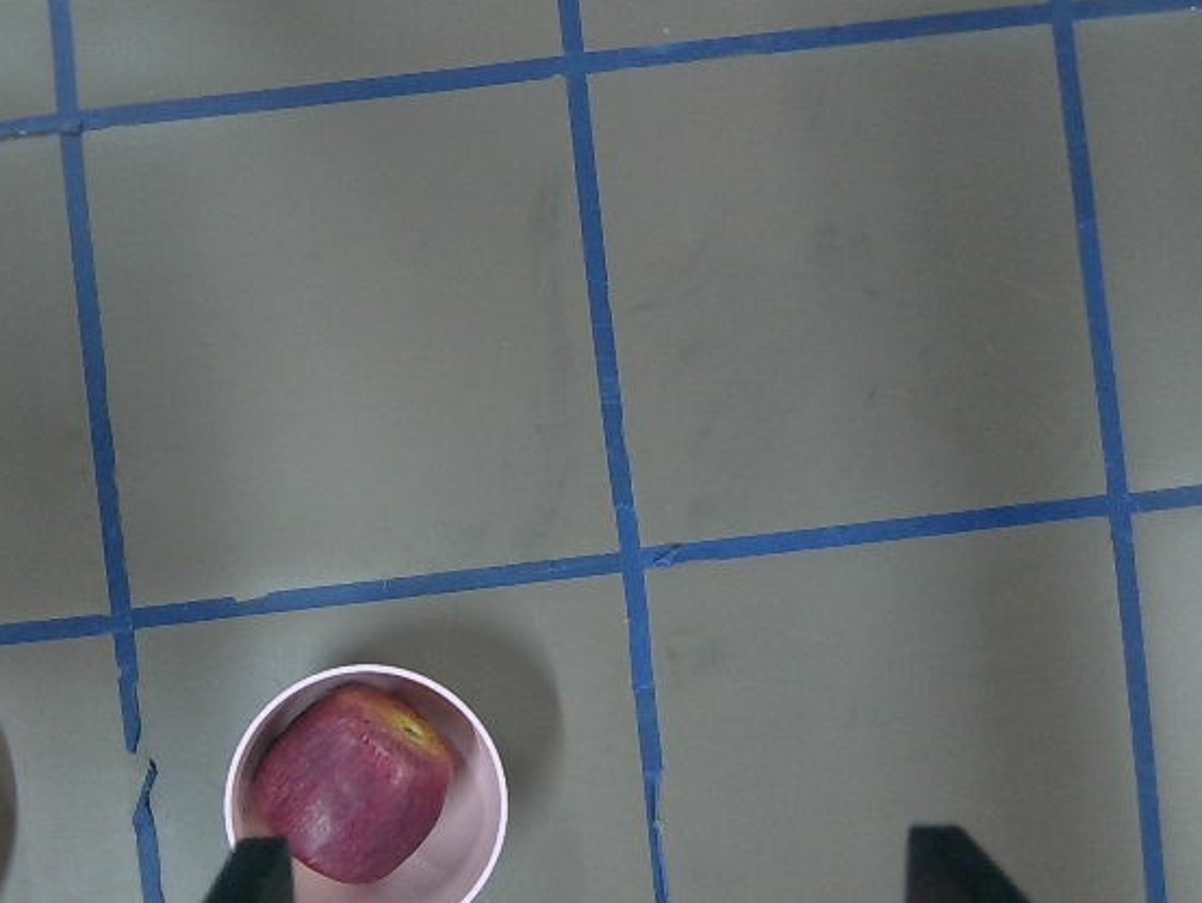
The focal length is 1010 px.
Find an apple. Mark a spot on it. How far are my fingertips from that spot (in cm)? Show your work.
Where the fingertips would meet: at (593, 854), depth ≈ 16.0 cm
Apple: at (352, 782), depth ≈ 41.3 cm
Forward = object depth - fingertip depth = 41.3 - 16.0 = 25.3 cm
Right of the fingertips ≈ -8.0 cm
Down from the fingertips ≈ 6.2 cm
Total distance = √(forward² + right² + down²) = √(25.3² + (-8.0)² + 6.2²) = 27.2 cm
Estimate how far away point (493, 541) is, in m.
0.479
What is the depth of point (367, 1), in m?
0.477
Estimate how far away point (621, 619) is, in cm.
47.9
